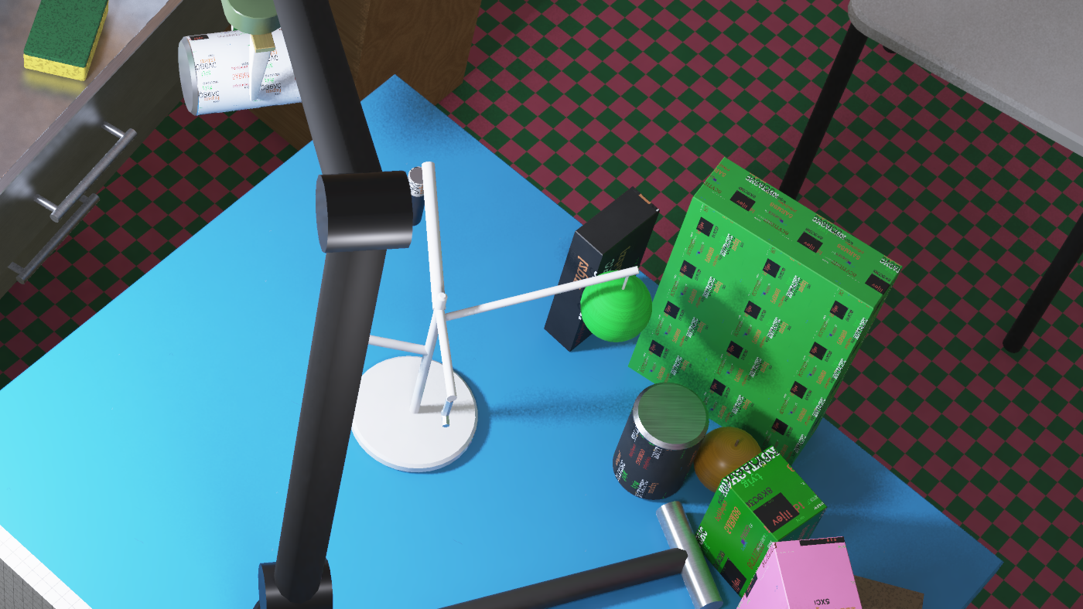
I need to know which of the spot at pixel column 847, row 379 and the ball seen at column 616, row 308 is farther from the camera.
[A] the ball seen at column 616, row 308
[B] the spot at pixel column 847, row 379
[B]
I'm wondering how far the box seen at column 761, row 309 is from the can seen at column 660, row 440.
[A] 0.31 m
[B] 0.16 m
[B]
Guess how far the spot at pixel column 327, row 239 is from the lens.
[A] 1.66 m
[B] 1.12 m
[A]
distance from the spot at pixel column 327, row 239 to the ball seen at column 616, row 308?
[A] 0.06 m
[B] 0.28 m
[C] 0.13 m
[D] 0.61 m
[D]
Could you estimate how far the can seen at column 660, row 440 is from the camera?
[A] 1.33 m
[B] 2.30 m
[B]
Camera-to-box seen at column 761, row 309 range?
[A] 2.28 m
[B] 21.63 m
[C] 4.82 m
[D] 10.21 m
[A]
Estimate the distance from the camera to the spot at pixel column 836, row 277.
[A] 18.21 m
[B] 2.20 m
[C] 4.44 m
[D] 9.00 m
[B]
Less than 5 m from the camera: is that where the spot at pixel column 715, row 461 is?
[A] Yes
[B] No
[A]
